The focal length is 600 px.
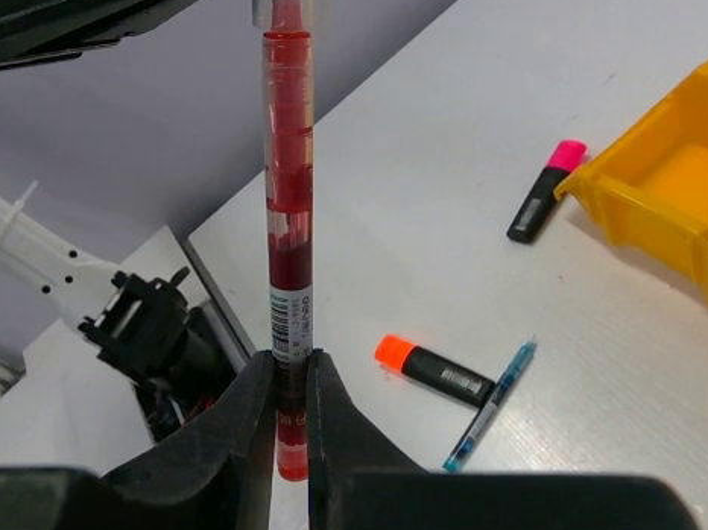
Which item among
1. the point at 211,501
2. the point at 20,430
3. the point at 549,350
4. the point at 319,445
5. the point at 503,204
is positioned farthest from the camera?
the point at 20,430

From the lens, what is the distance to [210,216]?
0.784 meters

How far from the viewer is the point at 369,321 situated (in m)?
0.548

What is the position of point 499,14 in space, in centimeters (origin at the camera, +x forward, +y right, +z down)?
(74.6, 17.5, -30.4)

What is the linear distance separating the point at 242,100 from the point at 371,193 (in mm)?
249

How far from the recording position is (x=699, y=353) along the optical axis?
399mm

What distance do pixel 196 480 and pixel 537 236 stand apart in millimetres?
483

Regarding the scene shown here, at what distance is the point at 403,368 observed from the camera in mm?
481

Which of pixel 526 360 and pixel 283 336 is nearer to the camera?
pixel 283 336

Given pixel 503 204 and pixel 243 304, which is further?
pixel 243 304

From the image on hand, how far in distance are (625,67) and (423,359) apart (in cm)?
35.1

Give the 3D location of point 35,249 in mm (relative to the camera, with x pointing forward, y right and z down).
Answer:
(458, -253, -12)

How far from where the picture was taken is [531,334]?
463 millimetres

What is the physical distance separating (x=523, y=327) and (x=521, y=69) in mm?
327

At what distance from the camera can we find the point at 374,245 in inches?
23.76

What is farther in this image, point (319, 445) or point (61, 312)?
point (61, 312)

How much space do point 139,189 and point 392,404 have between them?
47.2 centimetres

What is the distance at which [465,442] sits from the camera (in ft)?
1.400

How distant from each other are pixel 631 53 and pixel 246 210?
45.3 centimetres

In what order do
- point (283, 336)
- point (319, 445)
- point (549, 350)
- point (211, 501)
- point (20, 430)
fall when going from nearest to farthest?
1. point (211, 501)
2. point (319, 445)
3. point (283, 336)
4. point (549, 350)
5. point (20, 430)

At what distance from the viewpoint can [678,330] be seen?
41.4cm

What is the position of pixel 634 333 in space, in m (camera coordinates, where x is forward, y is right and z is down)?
(0.427, 0.196, 0.048)

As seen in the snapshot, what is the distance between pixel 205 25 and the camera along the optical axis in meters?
0.714
